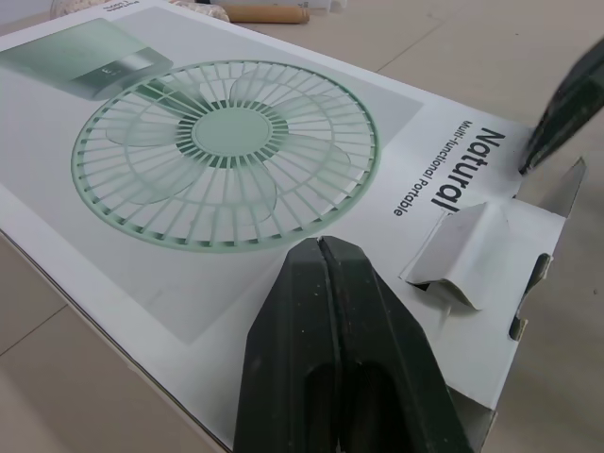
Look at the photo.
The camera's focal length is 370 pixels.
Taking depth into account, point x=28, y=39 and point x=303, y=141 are 158 millimeters apart.
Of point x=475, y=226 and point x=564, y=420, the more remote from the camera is point x=564, y=420.
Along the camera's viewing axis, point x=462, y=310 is 96 millimeters out.
